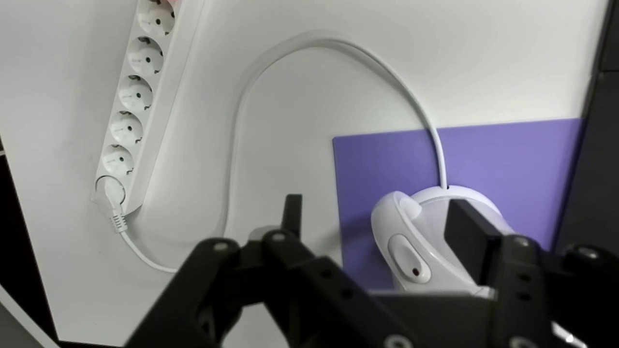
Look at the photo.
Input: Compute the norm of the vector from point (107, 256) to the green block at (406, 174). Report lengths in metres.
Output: I can't find the green block in this picture.
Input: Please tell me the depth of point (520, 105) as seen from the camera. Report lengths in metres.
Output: Approximately 0.369 meters.
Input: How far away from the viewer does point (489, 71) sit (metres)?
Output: I'd say 0.363 meters.
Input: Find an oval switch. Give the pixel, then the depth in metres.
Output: (404, 251), 0.319 meters
